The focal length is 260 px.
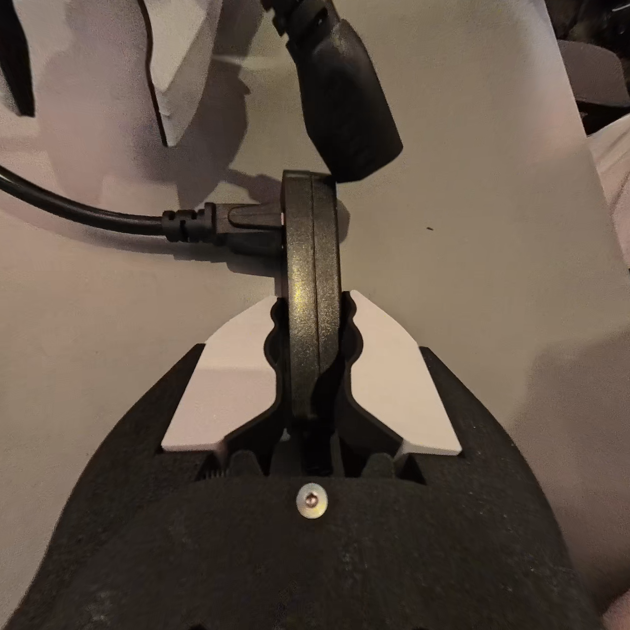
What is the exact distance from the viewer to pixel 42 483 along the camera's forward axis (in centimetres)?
11.7

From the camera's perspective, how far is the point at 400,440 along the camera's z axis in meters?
0.064

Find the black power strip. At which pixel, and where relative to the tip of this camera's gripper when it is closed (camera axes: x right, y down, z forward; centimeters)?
(312, 255), offset (0.0, -1.8, -2.6)

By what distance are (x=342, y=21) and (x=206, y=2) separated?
44mm

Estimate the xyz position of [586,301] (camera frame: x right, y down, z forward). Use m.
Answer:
(0.193, -0.010, 0.188)

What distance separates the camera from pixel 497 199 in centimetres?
18.5

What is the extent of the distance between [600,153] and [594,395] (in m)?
0.183

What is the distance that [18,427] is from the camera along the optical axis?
11.9 centimetres

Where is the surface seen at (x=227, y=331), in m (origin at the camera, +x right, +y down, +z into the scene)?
(-0.032, 0.006, 0.099)

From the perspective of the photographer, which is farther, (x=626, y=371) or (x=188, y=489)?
(x=626, y=371)

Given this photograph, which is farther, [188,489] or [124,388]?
[124,388]

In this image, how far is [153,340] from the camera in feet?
0.438

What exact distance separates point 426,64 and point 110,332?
10.47 inches

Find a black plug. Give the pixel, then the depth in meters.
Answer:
[245, 226], 0.121 meters

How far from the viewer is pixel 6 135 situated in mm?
132

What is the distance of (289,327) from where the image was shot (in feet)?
0.371

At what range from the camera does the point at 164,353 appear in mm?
134

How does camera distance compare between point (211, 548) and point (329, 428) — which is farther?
point (329, 428)

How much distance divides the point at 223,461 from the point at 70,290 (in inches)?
4.99
